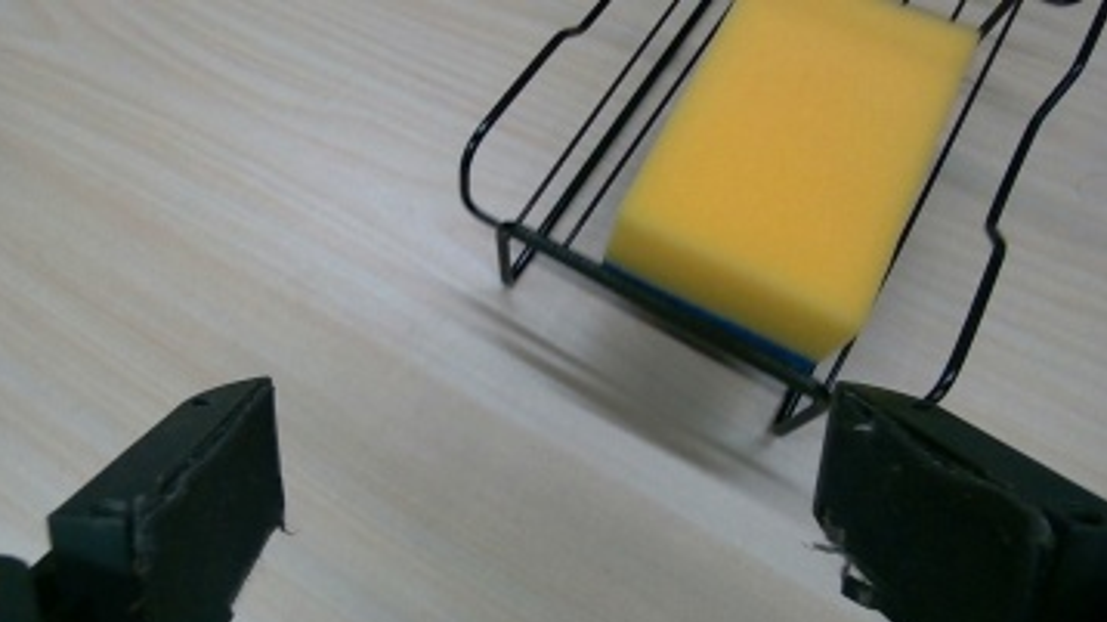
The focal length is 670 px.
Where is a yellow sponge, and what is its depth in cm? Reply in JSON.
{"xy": [768, 202], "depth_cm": 18.0}
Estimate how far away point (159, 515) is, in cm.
6.6
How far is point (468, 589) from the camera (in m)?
0.212
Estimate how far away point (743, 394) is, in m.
0.232
